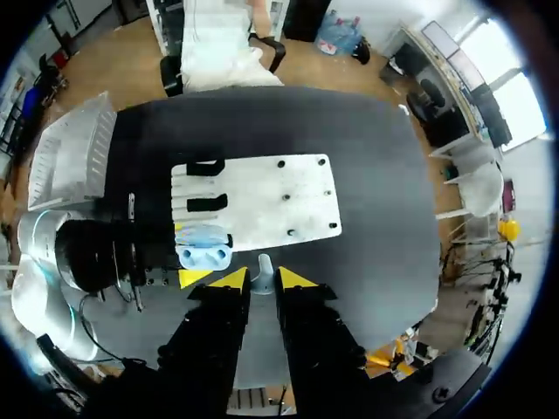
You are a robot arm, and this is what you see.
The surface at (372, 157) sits 14.6 inches from the camera.
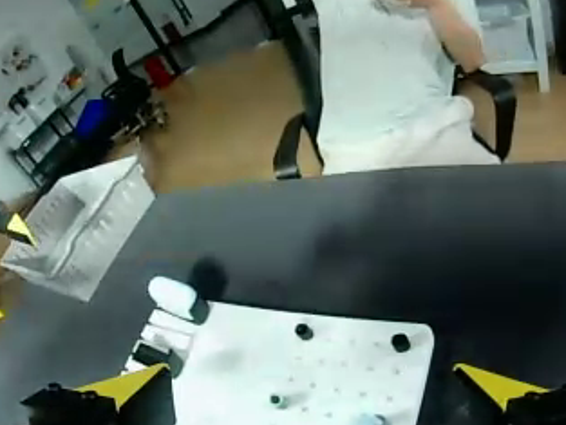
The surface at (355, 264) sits 13.3 inches from the camera.
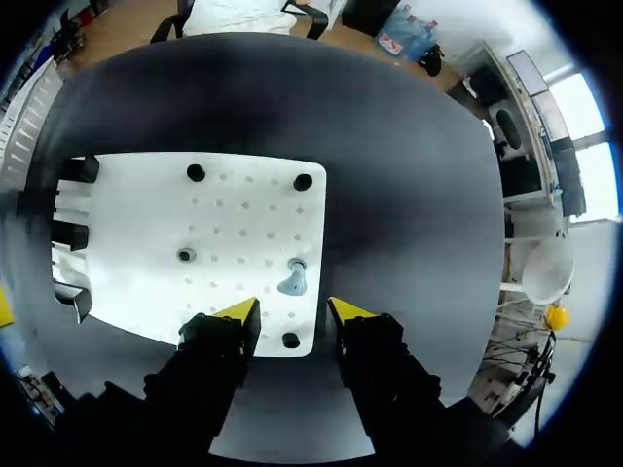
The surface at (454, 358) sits 7.8 inches from the camera.
